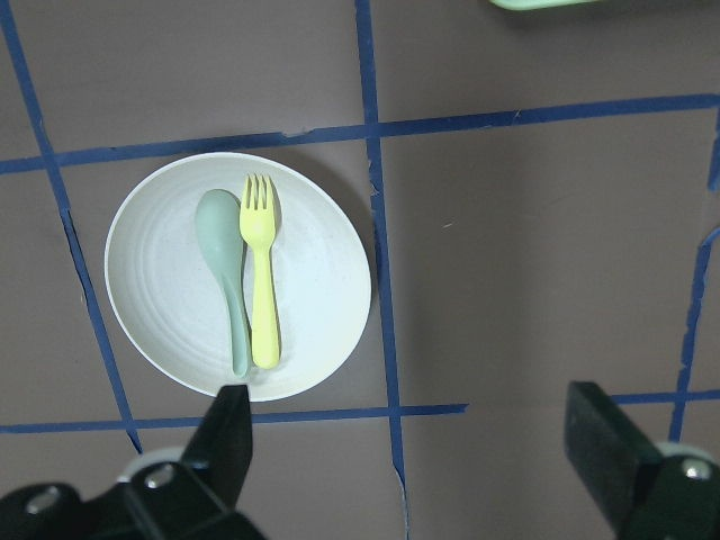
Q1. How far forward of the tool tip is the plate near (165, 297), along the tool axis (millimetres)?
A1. 252 mm

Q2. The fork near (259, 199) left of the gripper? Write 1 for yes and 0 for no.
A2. 1

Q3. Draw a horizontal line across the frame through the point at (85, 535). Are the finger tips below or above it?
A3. above

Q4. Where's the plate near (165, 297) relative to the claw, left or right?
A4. left

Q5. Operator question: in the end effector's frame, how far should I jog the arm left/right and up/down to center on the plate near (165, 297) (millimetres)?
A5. 178 mm left / 38 mm down

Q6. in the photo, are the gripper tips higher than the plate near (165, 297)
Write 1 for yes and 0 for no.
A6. 0

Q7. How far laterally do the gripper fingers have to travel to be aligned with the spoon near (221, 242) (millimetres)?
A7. 125 mm left

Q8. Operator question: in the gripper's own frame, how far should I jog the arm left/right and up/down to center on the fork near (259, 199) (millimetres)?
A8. 95 mm left / 41 mm up

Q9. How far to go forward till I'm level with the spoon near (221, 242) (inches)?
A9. 9.1 in

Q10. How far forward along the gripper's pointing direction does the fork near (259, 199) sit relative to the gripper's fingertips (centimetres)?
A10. 23.0 cm

